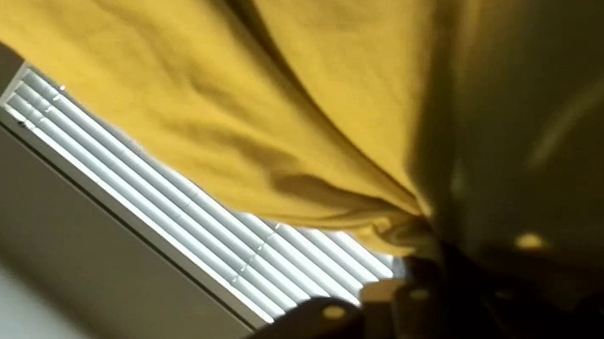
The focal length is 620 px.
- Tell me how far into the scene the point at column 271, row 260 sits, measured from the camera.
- Around 160.0 centimeters.
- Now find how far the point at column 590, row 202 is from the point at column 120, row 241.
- Around 167.8 centimeters.
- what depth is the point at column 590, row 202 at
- Around 12.1 centimeters.
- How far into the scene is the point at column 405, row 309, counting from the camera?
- Around 12.1 centimeters.
